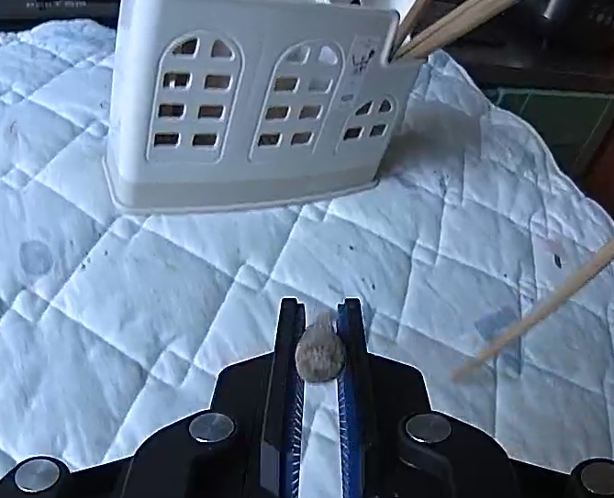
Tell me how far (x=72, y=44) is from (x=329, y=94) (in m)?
0.263

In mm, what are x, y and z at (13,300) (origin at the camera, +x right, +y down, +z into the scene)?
(-150, 30, 263)

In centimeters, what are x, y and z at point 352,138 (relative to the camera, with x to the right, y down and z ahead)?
(3.0, -7.2, 36.7)

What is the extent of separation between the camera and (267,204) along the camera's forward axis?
0.369 metres

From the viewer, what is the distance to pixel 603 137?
40.95 inches

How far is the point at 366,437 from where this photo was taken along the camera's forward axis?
0.082m

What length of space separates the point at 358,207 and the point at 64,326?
0.704 feet

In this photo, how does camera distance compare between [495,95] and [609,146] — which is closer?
[495,95]

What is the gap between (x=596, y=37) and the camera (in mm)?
915

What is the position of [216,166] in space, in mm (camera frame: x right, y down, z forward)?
(-54, -48, 329)

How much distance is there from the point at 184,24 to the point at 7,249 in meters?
0.155

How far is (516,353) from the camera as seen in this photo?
33.2 cm

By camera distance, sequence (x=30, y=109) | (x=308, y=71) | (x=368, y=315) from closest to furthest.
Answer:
(x=308, y=71)
(x=368, y=315)
(x=30, y=109)

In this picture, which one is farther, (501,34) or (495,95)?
(501,34)

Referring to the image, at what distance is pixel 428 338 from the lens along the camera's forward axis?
0.324 metres

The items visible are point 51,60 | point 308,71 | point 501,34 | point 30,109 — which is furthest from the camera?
point 501,34

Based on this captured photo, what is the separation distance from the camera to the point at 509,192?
1.517 ft

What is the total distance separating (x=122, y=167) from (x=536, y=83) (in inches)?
29.10

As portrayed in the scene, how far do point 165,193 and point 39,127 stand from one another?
11.6 centimetres

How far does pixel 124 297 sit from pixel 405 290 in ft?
0.549

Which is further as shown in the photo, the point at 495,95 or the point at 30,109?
the point at 495,95

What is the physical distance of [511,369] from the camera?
1.053ft

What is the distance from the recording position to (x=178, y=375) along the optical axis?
0.866 feet
